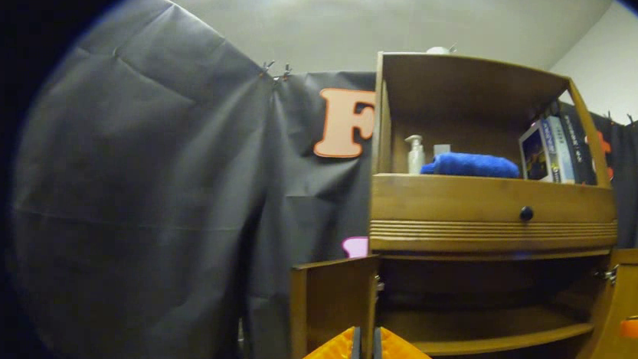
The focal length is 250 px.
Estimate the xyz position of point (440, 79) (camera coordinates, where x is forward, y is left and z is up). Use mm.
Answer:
(600, -327, 349)

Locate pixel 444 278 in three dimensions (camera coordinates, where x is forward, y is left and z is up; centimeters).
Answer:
(59.1, -36.1, -32.5)

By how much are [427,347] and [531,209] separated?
0.353m

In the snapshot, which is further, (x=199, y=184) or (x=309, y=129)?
(x=309, y=129)

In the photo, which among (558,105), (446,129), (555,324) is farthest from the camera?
(446,129)

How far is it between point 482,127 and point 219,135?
0.869 meters

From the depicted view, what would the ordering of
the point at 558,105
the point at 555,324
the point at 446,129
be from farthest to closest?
the point at 446,129, the point at 558,105, the point at 555,324

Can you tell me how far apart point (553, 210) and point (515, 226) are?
0.305 feet

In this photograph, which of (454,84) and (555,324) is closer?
(555,324)

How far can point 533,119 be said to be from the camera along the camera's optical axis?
1.951 ft

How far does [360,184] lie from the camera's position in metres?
0.816

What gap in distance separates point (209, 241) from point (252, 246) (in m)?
0.170

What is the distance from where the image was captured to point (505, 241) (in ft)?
0.995

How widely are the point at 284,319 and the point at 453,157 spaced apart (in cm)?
70.2

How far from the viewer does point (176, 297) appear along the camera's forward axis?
444 mm

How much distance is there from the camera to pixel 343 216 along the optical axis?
0.785 metres

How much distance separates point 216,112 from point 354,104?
53.8cm

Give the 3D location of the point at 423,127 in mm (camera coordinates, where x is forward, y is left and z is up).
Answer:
(797, -357, 221)

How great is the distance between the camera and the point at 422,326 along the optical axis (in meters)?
0.442

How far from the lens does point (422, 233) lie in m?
0.358

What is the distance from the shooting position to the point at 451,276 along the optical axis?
58.4cm

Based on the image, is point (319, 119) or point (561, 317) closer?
point (561, 317)

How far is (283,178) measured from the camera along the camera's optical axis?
0.835 meters
